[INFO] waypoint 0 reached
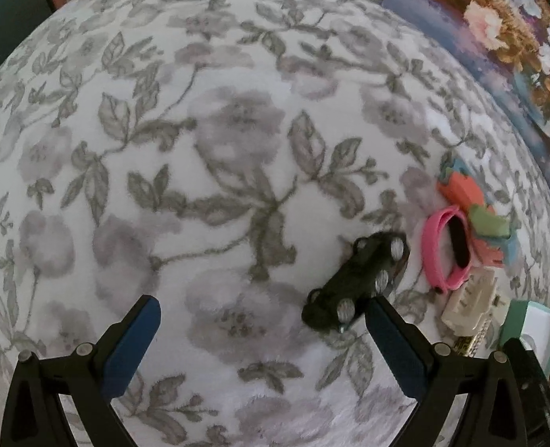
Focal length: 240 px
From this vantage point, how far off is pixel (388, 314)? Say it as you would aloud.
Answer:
nine centimetres
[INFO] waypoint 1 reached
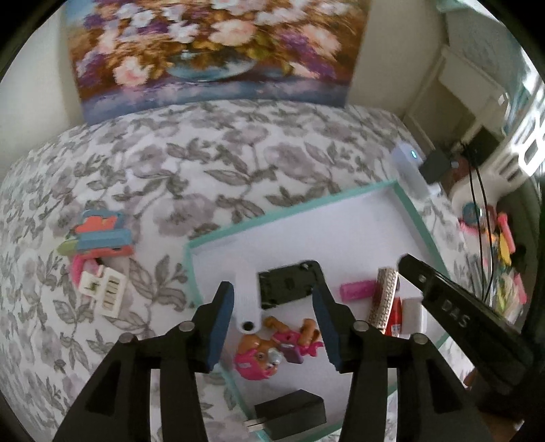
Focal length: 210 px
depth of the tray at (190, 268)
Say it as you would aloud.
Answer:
nineteen centimetres
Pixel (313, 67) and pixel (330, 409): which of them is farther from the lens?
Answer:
pixel (313, 67)
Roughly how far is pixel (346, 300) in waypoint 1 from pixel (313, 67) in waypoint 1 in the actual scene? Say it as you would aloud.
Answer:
forty centimetres
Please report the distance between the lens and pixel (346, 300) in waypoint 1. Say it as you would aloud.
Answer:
twenty-one centimetres
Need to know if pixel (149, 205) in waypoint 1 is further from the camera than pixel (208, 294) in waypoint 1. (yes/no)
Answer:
yes
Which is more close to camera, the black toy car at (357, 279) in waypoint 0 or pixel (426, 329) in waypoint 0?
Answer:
the black toy car at (357, 279) in waypoint 0
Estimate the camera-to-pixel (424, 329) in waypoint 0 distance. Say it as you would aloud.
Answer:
fourteen centimetres
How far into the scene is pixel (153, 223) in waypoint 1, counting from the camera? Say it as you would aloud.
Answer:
twenty-two centimetres
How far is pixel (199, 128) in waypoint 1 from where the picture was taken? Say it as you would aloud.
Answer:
thirty centimetres
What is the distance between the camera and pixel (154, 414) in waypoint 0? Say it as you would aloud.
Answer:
eleven centimetres
